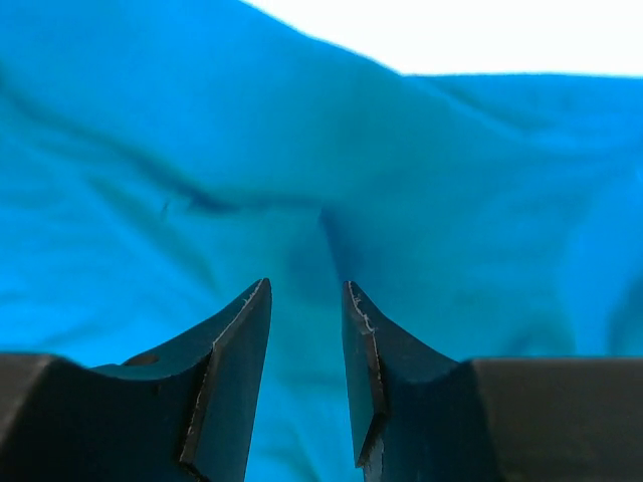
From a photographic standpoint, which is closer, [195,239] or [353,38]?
[353,38]

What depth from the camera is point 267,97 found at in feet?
0.564

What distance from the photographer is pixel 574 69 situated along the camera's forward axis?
5.86 inches

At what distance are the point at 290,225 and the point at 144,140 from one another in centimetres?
8.4

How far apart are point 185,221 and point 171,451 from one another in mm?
152

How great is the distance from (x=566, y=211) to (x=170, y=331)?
0.666ft

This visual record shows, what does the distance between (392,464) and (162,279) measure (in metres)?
0.178

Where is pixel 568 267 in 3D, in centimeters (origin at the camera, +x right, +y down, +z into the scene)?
(10.3, 0.9, 16.3)

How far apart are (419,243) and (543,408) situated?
145 millimetres

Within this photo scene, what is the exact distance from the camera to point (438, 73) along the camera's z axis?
158 millimetres

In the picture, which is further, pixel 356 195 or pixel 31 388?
pixel 356 195

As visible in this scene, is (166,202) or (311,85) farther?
(166,202)

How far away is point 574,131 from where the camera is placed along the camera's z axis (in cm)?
14.9

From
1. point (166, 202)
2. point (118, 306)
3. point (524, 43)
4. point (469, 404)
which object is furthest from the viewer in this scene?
point (118, 306)

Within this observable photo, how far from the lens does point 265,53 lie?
0.551ft

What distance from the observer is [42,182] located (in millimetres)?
211

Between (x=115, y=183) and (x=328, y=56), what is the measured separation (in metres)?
0.125

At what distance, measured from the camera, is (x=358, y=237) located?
179 mm

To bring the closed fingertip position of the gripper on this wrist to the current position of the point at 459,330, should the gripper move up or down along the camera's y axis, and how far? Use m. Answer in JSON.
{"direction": "down", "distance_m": 0.022}

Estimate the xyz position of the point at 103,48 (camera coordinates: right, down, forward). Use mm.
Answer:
(-103, -93, 183)

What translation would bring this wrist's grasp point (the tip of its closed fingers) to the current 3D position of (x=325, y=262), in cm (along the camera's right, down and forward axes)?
(0.8, -0.9, 3.8)

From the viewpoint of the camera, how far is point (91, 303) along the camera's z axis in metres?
0.225

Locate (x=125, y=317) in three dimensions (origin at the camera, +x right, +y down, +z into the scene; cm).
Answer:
(-11.2, 4.0, 22.2)

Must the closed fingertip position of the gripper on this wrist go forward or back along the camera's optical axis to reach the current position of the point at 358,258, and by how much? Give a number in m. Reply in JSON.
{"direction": "forward", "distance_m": 0.033}

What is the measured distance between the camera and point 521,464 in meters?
0.028

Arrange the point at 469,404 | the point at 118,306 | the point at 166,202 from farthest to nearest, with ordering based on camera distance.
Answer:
the point at 118,306
the point at 166,202
the point at 469,404

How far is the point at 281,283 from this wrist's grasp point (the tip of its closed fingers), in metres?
0.047
